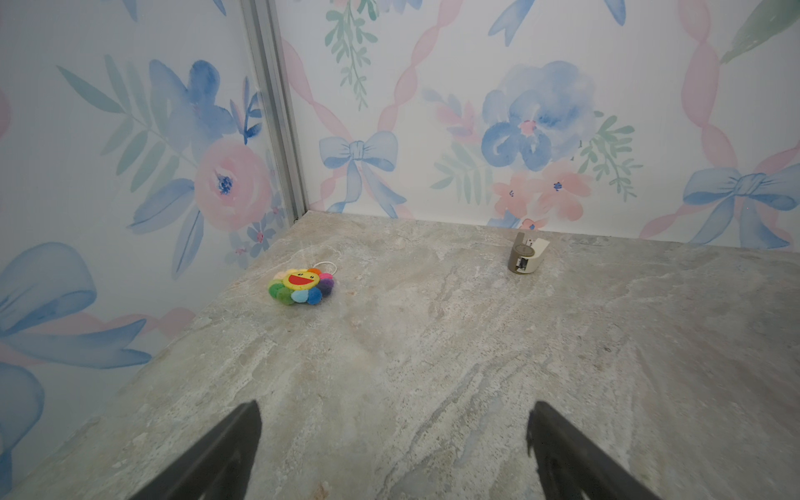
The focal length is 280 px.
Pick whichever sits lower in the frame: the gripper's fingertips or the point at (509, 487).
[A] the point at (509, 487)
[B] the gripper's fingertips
A
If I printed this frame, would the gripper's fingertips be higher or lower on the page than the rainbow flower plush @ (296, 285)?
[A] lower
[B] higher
A
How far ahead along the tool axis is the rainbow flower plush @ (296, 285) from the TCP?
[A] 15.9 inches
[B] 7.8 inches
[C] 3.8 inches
B
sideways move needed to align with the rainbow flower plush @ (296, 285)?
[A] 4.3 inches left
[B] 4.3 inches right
A
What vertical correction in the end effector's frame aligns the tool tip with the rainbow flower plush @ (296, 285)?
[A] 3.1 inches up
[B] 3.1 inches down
B
